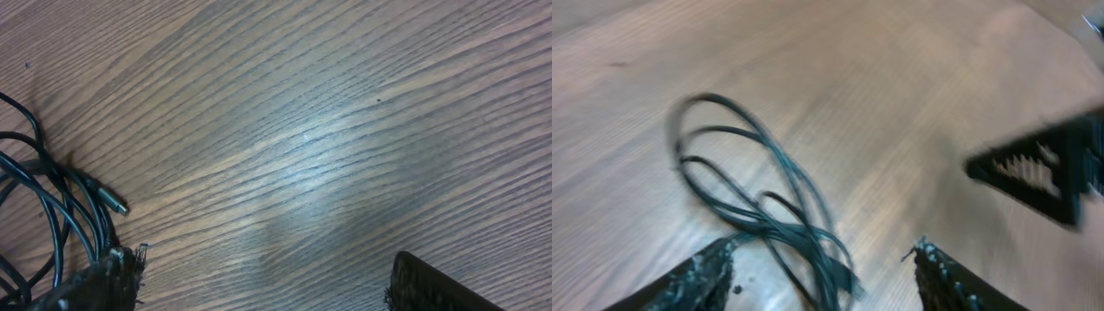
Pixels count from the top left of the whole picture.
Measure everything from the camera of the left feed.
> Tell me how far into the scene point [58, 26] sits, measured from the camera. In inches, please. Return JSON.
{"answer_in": 10.4}
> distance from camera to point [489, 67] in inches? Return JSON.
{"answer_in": 7.6}
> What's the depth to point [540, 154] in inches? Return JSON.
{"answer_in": 7.2}
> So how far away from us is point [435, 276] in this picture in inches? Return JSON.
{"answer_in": 3.0}
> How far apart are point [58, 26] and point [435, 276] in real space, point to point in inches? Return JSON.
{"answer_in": 13.2}
